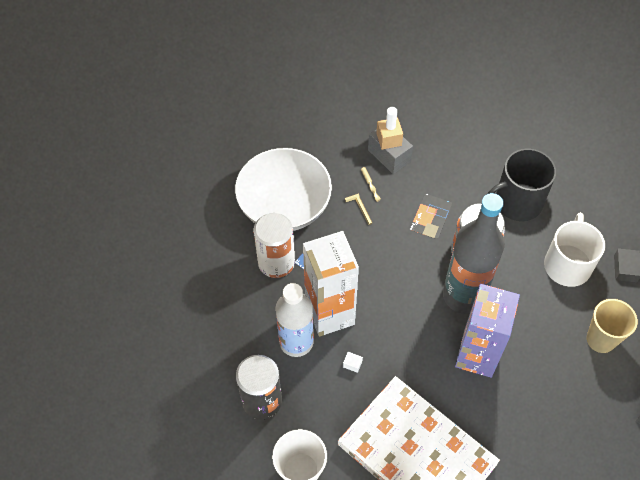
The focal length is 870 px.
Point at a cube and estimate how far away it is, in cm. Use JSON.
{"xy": [389, 135], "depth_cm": 159.1}
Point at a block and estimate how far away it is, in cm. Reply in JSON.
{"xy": [627, 265], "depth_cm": 152.8}
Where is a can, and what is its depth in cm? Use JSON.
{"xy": [274, 245], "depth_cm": 144.4}
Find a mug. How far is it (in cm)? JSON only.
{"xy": [525, 175], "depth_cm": 162.6}
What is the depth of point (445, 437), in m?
1.38
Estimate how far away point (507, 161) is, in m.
1.55
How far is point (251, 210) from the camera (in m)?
1.60
